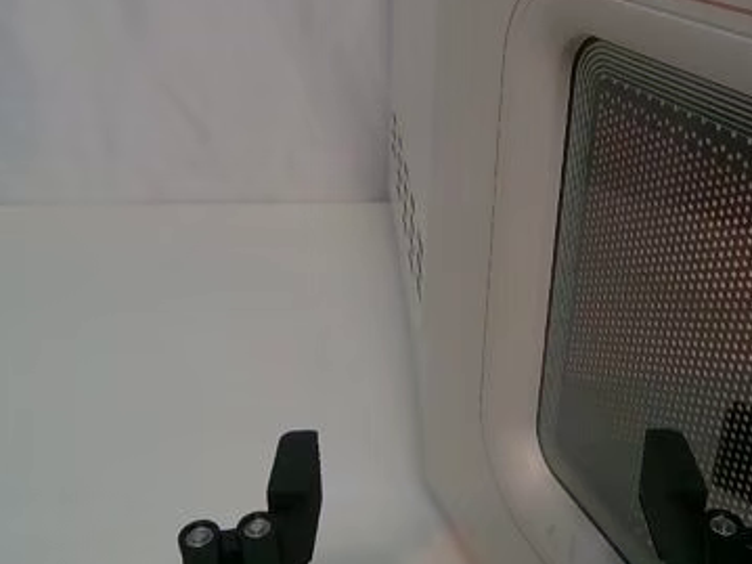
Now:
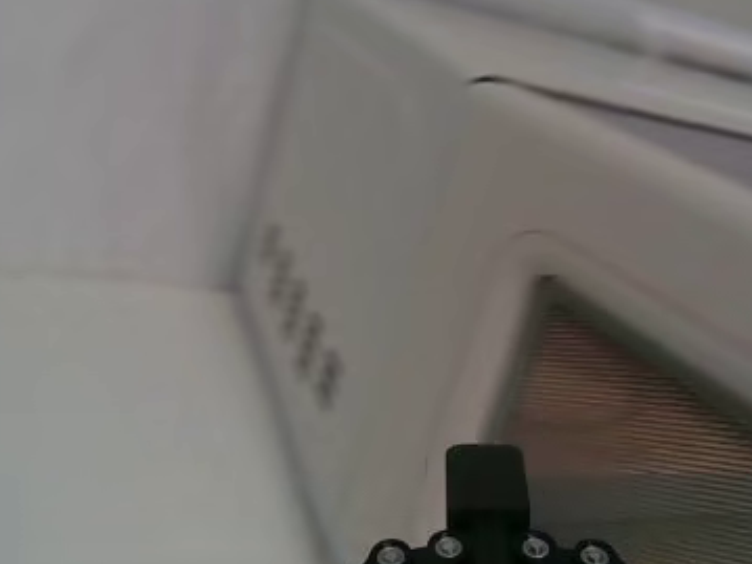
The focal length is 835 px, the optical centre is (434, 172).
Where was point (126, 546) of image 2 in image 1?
[214, 468]
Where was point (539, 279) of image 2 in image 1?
[575, 48]
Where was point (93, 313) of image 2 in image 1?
[230, 235]
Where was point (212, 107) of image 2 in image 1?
out of view
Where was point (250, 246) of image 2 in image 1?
[389, 146]
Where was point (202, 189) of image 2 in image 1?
[328, 91]
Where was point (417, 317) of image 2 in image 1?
[448, 146]
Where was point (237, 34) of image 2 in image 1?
out of view
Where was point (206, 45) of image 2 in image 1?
out of view
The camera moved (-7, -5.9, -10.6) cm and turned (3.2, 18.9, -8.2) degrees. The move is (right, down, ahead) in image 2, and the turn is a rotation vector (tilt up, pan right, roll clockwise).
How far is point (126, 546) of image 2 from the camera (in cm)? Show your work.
Same point in image 1: (214, 468)
Lens distortion: small
Without the rotation = (214, 468) rotated by (-3.2, -18.9, 8.2) degrees = (-187, 515)
Shift in x = -187 − 126 = -313 px
Pixels from centre = -187 − 434 = -621 px
Depth = (focal length × move right − pixels from centre × move ahead) ÷ shift = (835 × (-7) − (-621) × (-10.6)) ÷ (-313) = (-5845 − 6582.6) ÷ (-313) = -12427.6 ÷ (-313) = 39.7 cm
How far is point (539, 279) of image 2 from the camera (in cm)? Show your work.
Same point in image 1: (575, 48)
Lens distortion: small
Without the rotation = (575, 48) rotated by (-3.2, -18.9, 8.2) degrees = (311, 97)
Shift in x = 311 − 539 = -228 px
Pixels from centre = 311 − 434 = -123 px
Depth = (focal length × move right − pixels from centre × move ahead) ÷ shift = (835 × (-7) − (-123) × (-10.6)) ÷ (-228) = (-5845 − 1303.8) ÷ (-228) = -7148.8 ÷ (-228) = 31.4 cm
